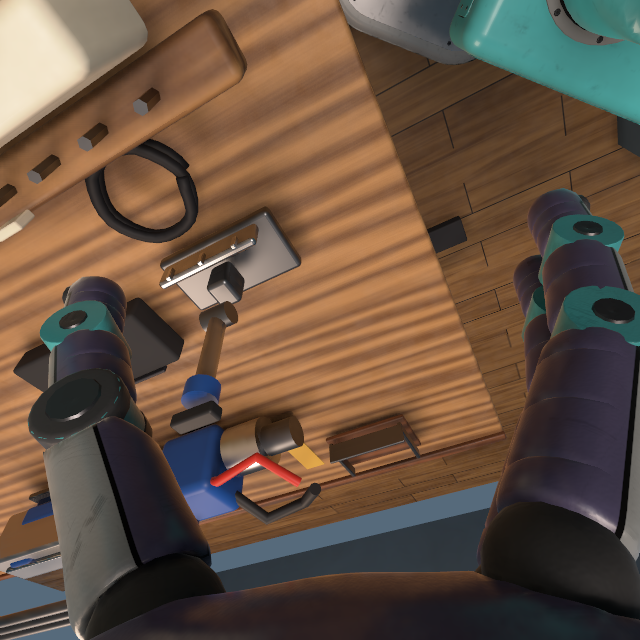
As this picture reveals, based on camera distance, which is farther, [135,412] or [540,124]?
[540,124]

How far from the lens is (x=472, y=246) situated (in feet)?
5.23

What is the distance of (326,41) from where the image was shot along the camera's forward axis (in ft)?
1.77

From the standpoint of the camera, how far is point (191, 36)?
0.43m

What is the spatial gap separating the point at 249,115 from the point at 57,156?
0.25 metres

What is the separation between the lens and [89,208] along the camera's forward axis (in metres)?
0.68

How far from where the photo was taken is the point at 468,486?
2872 mm

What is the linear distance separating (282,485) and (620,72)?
125.2cm

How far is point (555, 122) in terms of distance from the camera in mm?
1305

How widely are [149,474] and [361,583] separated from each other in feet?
0.13

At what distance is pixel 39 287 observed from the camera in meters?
0.78

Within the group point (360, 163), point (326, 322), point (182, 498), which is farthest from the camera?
point (326, 322)

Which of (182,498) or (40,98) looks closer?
(182,498)

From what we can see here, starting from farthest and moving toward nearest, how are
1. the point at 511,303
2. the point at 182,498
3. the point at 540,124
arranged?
the point at 511,303, the point at 540,124, the point at 182,498

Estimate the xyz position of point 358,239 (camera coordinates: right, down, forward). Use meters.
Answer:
(0.068, -0.143, 0.736)

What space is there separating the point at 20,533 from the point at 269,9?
4.527ft

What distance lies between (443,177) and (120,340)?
1.48 metres

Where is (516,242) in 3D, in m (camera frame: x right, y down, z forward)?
(0.752, -0.297, 1.590)

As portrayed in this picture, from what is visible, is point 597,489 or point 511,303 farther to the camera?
point 511,303

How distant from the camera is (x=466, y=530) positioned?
307.1cm

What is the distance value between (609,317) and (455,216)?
1555 mm

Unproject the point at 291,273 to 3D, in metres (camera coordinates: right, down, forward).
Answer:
(-0.053, -0.087, 0.779)

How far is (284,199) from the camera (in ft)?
2.24
